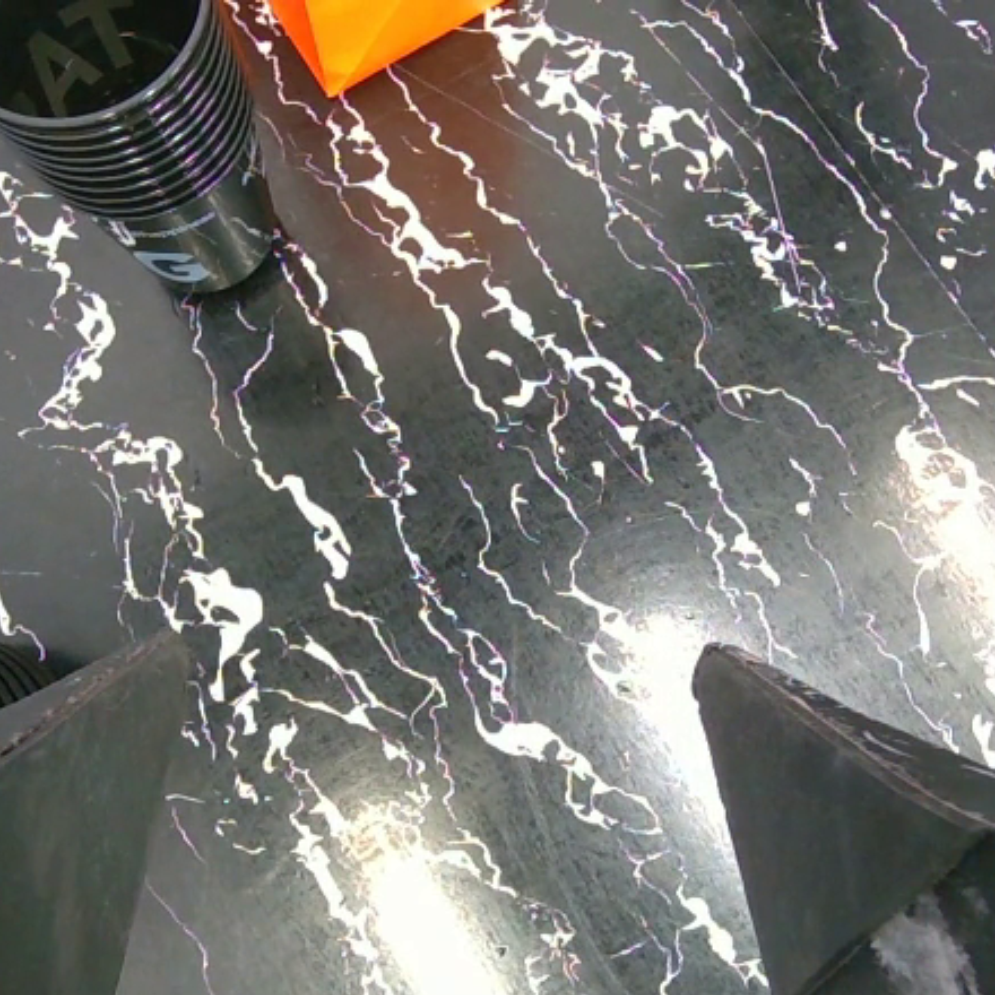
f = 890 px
the small black ribbed cup at (175, 130) side relative to gripper (left/right): left
TCP to the small black ribbed cup at (175, 130) along tool axis (cm): 21.3
